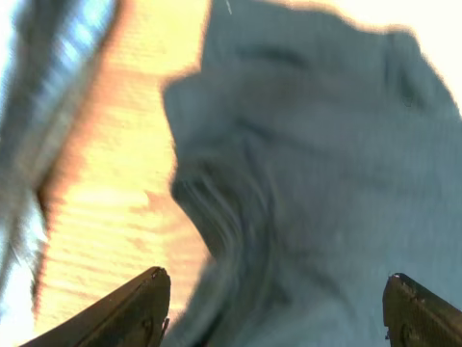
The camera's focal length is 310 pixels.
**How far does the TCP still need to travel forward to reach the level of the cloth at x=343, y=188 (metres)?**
~0.120 metres.

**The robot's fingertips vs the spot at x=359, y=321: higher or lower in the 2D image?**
Higher.

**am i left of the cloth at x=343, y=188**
Yep.

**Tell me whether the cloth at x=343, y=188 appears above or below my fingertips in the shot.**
Above.

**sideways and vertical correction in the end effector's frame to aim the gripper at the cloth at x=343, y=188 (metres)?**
Right: 0.045 metres and down: 0.032 metres.

